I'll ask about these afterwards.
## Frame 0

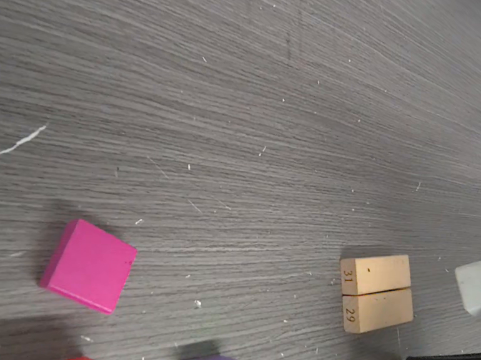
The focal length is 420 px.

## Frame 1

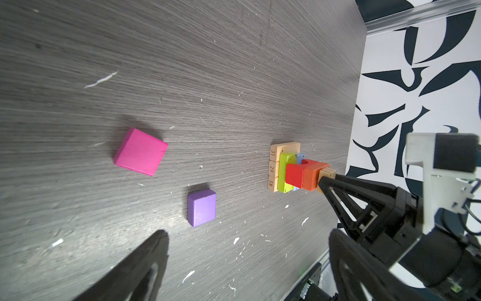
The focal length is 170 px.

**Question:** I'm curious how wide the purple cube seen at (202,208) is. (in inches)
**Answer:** 1.3

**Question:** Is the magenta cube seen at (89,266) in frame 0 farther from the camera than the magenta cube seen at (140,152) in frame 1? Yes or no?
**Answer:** yes

